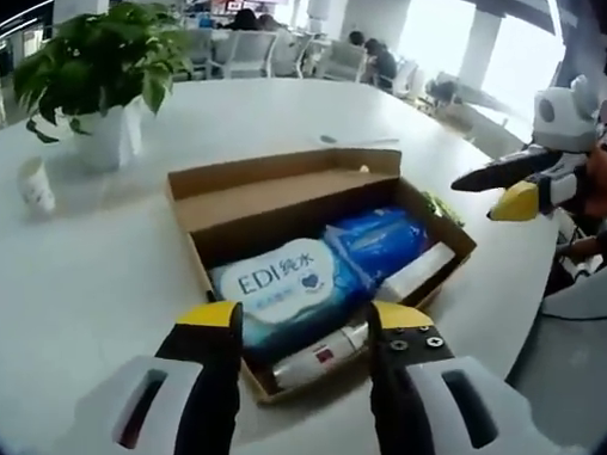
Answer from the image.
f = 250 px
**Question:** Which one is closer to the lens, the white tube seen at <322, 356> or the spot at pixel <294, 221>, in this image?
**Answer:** The white tube seen at <322, 356>.

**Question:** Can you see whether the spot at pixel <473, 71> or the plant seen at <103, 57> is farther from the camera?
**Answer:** The spot at pixel <473, 71>.

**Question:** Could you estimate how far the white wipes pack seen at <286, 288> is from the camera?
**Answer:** 221 millimetres.

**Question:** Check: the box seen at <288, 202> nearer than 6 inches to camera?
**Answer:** No.

